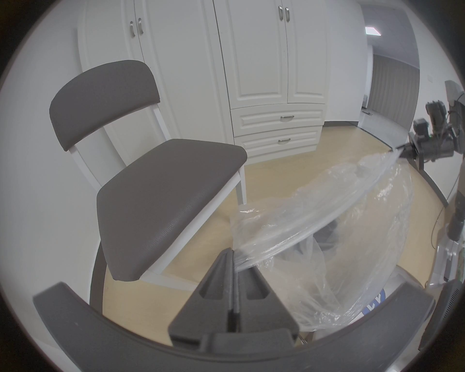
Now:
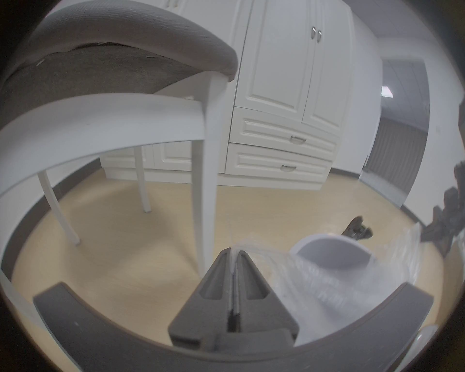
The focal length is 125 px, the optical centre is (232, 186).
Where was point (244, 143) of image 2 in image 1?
[245, 133]
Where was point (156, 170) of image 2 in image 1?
hidden
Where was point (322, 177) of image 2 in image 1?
[315, 139]
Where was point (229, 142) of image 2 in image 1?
[234, 136]
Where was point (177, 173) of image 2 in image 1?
hidden
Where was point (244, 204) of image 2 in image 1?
[257, 178]
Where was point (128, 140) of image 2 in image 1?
[226, 194]
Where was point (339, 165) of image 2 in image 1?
[334, 118]
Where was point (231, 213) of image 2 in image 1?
[250, 187]
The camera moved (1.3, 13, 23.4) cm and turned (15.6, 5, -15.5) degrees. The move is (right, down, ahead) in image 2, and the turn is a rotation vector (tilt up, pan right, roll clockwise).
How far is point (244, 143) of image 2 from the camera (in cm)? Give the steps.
In image 1: (245, 133)
Lens distortion: small
Corrected for the turn = (245, 133) rotated by (-15.6, -5, 15.5) degrees = (242, 173)
Parallax in y = 173 - 143 = 30 px
Pixels from centre = 173 - 186 = -13 px
Depth = (focal length * move down - pixels from centre * move ahead) / parallax = (125 * 13 - (-13) * 23.4) / 30 = (1625 - (-304.2)) / 30 = 1929.2 / 30 = 64.3 cm
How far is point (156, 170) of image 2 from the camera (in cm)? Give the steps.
In image 1: hidden, so can't triangulate
Estimated depth ≈ 65.1 cm
